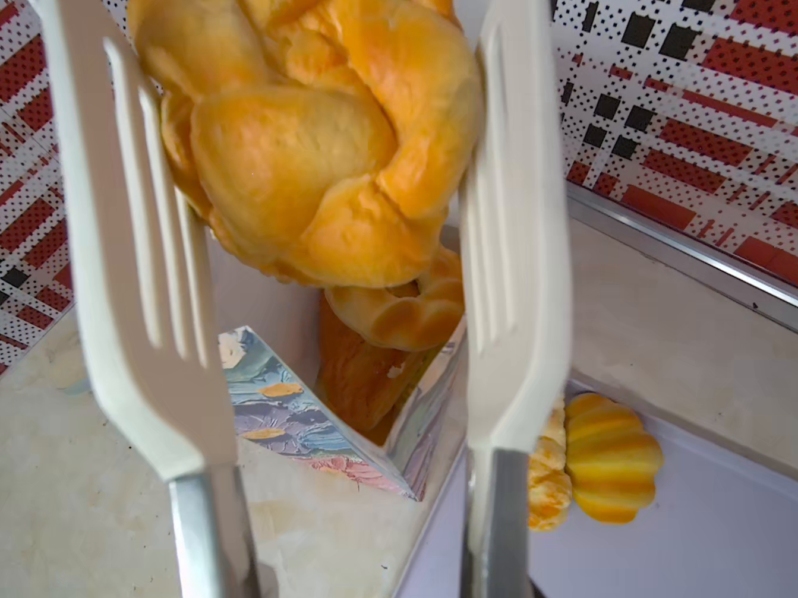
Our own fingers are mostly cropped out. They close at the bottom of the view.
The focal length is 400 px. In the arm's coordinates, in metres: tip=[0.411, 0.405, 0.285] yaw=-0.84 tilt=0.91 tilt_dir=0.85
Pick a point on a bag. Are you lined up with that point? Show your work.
Bag: at (295, 417)
Going straight down, the gripper lands at: (406, 550)
Error right in the image ≈ -0.044 m
Error up in the image ≈ 0.059 m
Image right, in the arm's axes = (cos(yaw), sin(yaw)) = (cos(-0.84), sin(-0.84)) = (0.667, -0.745)
Image up, in the arm's axes = (-sin(yaw), cos(yaw)) = (0.745, 0.667)
Move = error right × image right + error up × image up = -0.044 × (0.667, -0.745) + 0.059 × (0.745, 0.667) = (0.015, 0.072) m
New position = tip + move = (0.411, 0.405) + (0.015, 0.072) = (0.426, 0.477) m
Length of the move = √(0.015² + 0.072²) = 0.074 m
Lined up (within 0.02 m)? 0.074 ≥ 0.02, so no
